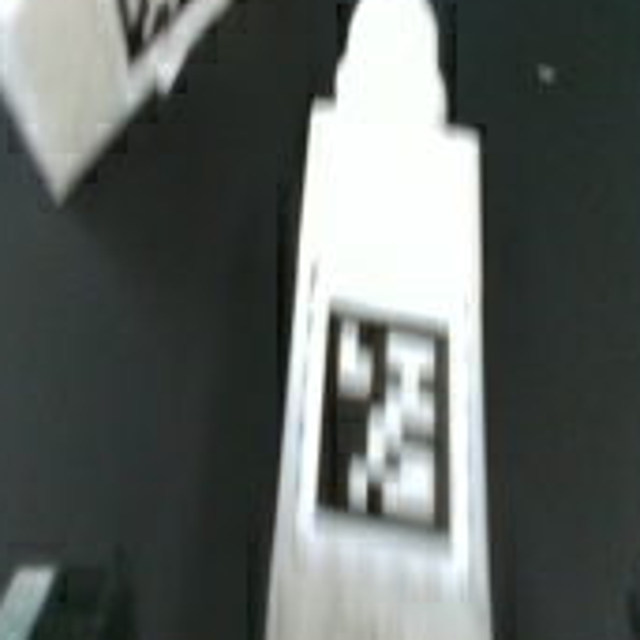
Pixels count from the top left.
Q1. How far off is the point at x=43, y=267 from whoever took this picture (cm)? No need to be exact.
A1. That's 13 cm.

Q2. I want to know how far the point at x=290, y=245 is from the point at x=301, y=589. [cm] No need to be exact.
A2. It comes to 6 cm.

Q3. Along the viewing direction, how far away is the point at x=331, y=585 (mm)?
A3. Its depth is about 79 mm.

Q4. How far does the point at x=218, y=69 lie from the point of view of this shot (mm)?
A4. It's 147 mm away.

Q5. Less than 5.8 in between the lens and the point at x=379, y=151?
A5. Yes

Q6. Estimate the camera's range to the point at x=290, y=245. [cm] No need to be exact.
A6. Roughly 13 cm.

